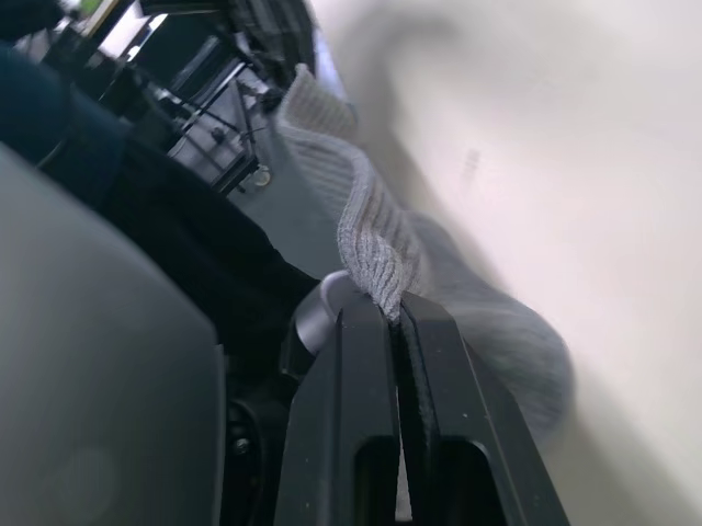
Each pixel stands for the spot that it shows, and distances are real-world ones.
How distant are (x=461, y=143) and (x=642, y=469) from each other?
0.431 feet

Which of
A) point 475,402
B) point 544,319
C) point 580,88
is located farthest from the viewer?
point 580,88

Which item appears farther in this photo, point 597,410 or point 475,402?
point 597,410

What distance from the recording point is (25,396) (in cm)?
15.0

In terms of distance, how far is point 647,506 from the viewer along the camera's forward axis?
10.1 cm

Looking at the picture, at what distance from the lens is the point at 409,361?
2.68 inches

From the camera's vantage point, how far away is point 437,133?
195mm

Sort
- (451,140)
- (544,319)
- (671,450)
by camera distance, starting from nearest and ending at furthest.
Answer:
(671,450), (544,319), (451,140)

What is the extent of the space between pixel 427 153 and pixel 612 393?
0.399ft

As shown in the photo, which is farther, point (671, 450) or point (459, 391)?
point (671, 450)

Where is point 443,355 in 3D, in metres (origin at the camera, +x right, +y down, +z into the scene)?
(0.014, 0.015, 0.067)

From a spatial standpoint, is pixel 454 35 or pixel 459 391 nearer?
pixel 459 391

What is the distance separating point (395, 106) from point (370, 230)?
0.139 metres

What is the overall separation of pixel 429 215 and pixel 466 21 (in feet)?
0.372

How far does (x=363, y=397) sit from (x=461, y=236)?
0.372 ft

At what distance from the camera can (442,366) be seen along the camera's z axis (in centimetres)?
6.5

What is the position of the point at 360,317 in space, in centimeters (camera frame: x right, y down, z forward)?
(0.2, 1.0, 7.6)

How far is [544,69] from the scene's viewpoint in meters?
0.172

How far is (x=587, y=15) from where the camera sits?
6.66 inches

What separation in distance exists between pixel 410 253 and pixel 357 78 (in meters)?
0.183

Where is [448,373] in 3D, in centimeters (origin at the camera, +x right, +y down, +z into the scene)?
(1.5, 1.7, 6.4)

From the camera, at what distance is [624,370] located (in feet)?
0.369

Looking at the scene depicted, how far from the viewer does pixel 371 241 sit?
10.2 centimetres
